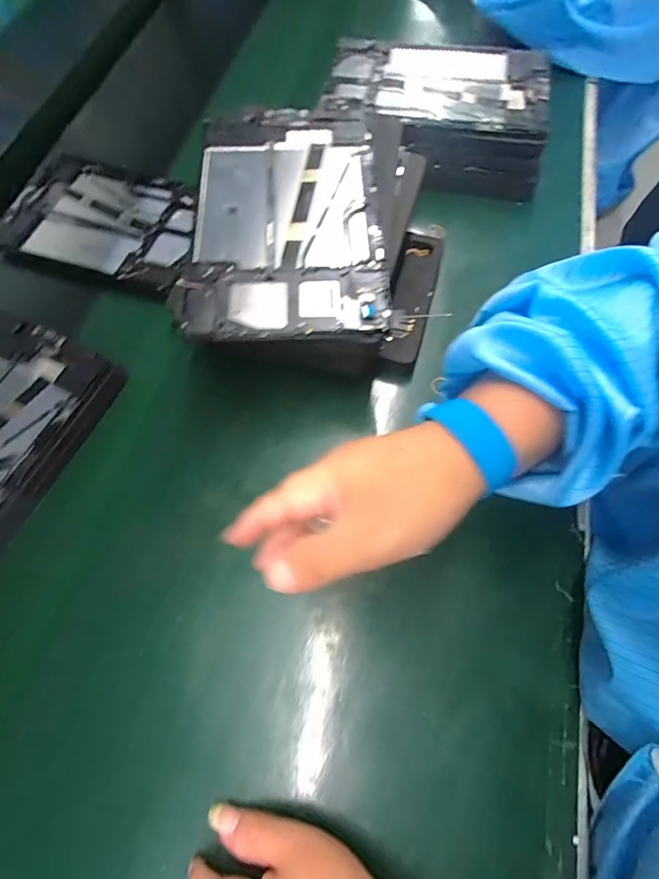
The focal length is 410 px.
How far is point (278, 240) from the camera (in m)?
0.325
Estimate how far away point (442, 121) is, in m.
0.447
